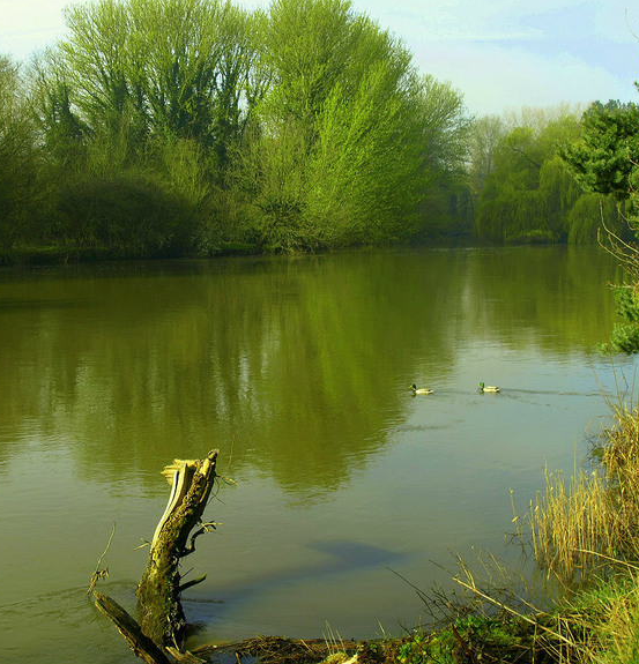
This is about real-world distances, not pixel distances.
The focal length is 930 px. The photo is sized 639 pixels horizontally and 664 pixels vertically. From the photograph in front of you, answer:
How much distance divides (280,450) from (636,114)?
4.80 m

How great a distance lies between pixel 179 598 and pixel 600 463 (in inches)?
188

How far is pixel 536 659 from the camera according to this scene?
14.1 feet

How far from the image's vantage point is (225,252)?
144 ft

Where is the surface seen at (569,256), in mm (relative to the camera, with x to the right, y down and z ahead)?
(11183, -3369, 42182)

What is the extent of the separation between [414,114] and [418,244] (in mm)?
9720

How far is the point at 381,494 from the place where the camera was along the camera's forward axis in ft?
26.9

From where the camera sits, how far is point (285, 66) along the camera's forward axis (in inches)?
1776

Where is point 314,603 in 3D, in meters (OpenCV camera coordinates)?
(-0.03, 1.76, 5.99)

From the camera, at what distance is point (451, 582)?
6.22m

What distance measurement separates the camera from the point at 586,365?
14.0 m

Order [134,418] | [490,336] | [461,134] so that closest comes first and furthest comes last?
[134,418]
[490,336]
[461,134]

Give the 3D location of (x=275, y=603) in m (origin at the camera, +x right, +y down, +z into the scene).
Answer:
(-0.29, 1.77, 6.01)

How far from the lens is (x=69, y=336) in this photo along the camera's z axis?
17.8m

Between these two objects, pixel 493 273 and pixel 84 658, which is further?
pixel 493 273

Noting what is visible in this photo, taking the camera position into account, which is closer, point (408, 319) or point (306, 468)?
point (306, 468)

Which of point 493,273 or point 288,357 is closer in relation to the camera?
point 288,357

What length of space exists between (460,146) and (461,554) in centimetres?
5365

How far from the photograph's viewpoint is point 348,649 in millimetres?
4689

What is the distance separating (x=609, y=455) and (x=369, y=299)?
55.6 feet

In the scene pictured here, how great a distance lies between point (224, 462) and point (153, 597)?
13.2 feet

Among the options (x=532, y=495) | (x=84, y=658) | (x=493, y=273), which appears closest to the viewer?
(x=84, y=658)

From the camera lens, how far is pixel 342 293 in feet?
86.4
